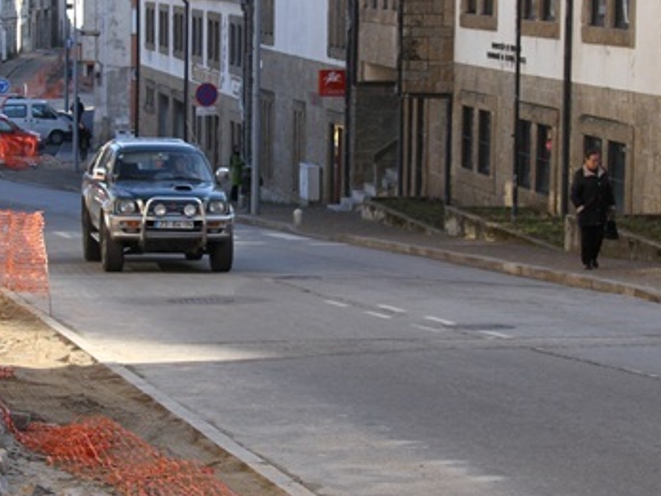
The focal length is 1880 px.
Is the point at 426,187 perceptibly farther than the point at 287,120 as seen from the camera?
No

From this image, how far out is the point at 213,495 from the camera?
1063cm

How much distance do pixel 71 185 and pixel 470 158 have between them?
25.7 meters

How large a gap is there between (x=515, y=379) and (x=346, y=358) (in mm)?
2121

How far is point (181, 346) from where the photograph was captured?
18404 millimetres

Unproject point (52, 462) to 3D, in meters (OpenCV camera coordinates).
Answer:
(-1.74, 1.35, 11.77)

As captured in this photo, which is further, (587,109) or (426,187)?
(426,187)

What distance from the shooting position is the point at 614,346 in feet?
58.8

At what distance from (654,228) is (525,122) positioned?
865 centimetres

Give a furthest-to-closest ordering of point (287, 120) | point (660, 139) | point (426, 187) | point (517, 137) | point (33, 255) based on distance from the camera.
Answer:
point (287, 120), point (426, 187), point (517, 137), point (660, 139), point (33, 255)

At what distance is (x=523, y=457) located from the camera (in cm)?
1205

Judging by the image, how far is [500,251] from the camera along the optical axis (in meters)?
32.6

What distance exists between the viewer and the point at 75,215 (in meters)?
45.4

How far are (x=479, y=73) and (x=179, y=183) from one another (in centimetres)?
1522

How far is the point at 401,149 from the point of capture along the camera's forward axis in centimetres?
4704

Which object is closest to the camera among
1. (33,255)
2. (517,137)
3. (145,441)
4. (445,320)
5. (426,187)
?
(145,441)

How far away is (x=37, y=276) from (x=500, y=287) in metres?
6.24

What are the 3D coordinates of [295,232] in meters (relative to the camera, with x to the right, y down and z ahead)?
(-0.78, -0.34, 41.87)

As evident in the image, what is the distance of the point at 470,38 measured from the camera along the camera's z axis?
42.0 metres

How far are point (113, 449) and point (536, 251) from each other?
20661 mm

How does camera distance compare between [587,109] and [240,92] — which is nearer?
[587,109]

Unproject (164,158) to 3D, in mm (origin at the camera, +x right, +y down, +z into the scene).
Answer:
(-2478, -1331, 28019)

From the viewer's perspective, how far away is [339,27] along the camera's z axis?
164 ft
